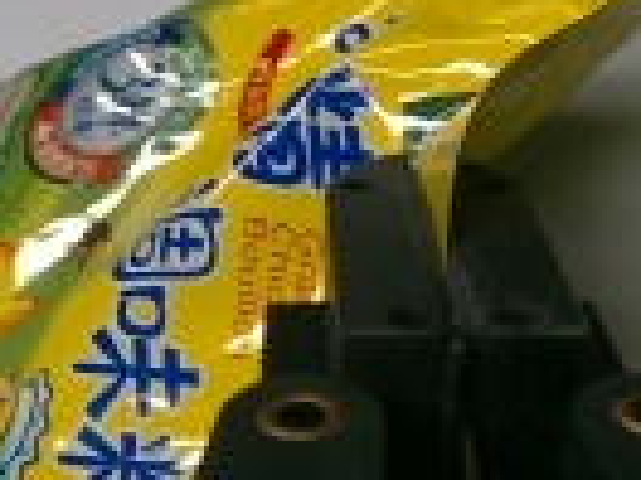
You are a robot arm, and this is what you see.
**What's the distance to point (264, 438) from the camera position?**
0.069 meters

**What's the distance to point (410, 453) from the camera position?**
0.080 meters

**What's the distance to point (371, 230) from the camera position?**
0.093 meters

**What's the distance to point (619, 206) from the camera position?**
0.178 meters

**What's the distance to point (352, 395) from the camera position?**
0.073 meters

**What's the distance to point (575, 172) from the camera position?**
0.186 meters

